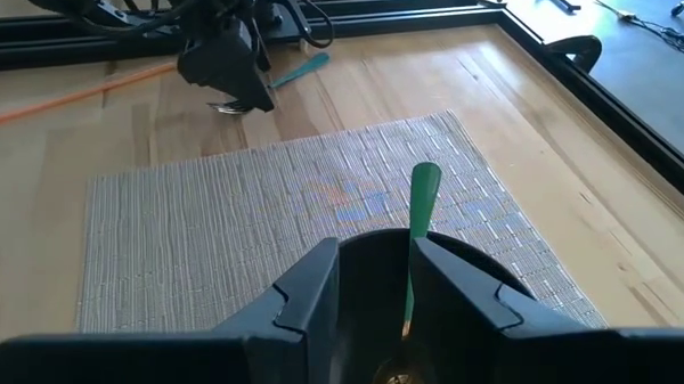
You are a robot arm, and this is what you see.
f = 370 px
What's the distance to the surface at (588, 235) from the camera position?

32.7 cm

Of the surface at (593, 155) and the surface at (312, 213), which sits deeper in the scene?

the surface at (593, 155)

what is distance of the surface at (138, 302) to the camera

25.7 cm

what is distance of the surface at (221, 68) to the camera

28.2 cm

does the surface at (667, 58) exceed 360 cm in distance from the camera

no

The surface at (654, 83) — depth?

208.1 cm

